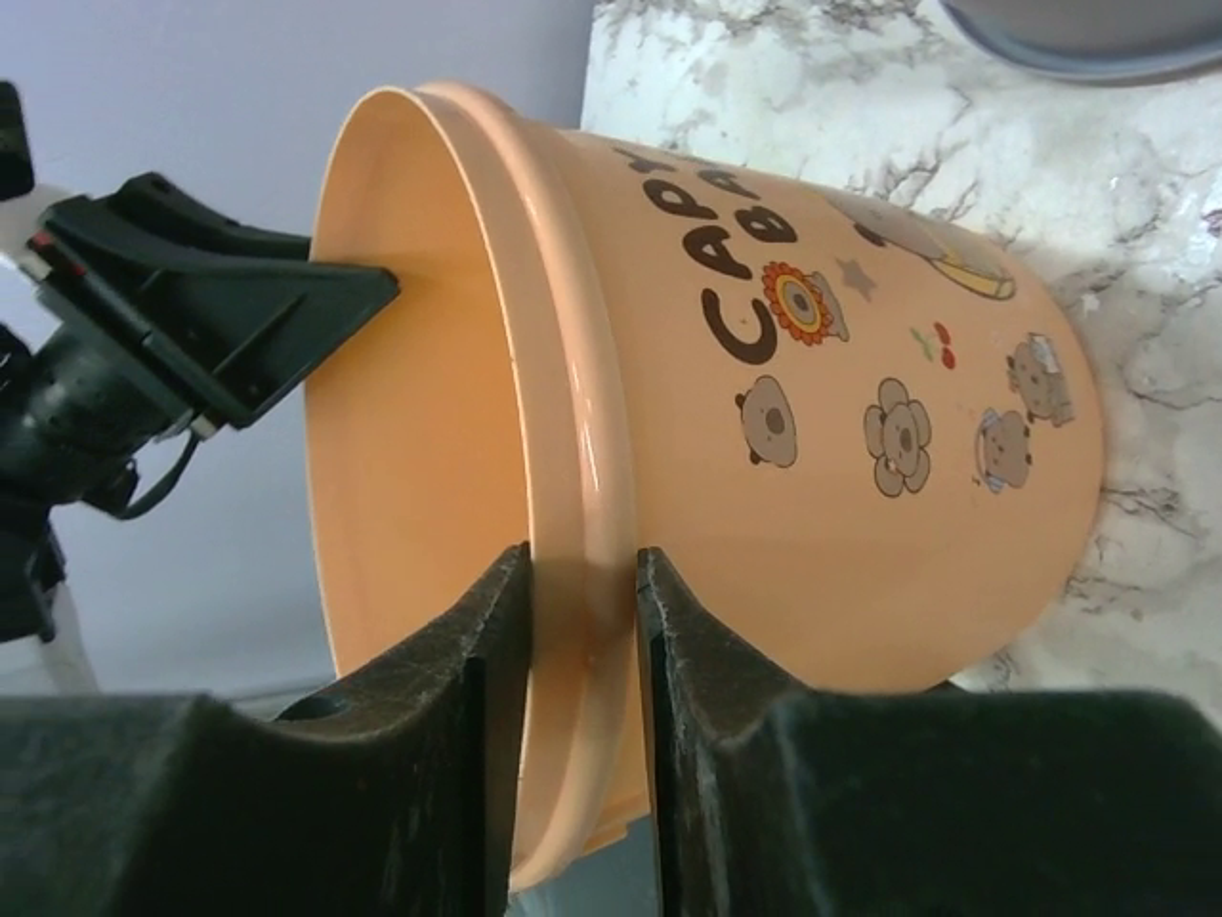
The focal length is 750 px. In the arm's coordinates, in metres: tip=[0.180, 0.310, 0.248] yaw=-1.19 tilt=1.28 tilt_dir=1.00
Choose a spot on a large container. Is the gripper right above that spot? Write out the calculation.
Large container: pixel (799, 386)
Spot straight below the gripper: (783, 548)
Error right in the image ≈ 0.002 m
Error up in the image ≈ 0.037 m
Image right, in the arm's axes = (cos(yaw), sin(yaw)) = (cos(-1.19), sin(-1.19)) = (0.372, -0.928)
Image up, in the arm's axes = (-sin(yaw), cos(yaw)) = (0.928, 0.372)
Move = error right × image right + error up × image up = 0.002 × (0.372, -0.928) + 0.037 × (0.928, 0.372) = (0.035, 0.012) m
Goal = tip + move = (0.180, 0.310) + (0.035, 0.012) = (0.215, 0.322) m
Length of the move = √(0.035² + 0.012²) = 0.037 m
Lined up (within 0.02 m)? 0.037 ≥ 0.02, so no
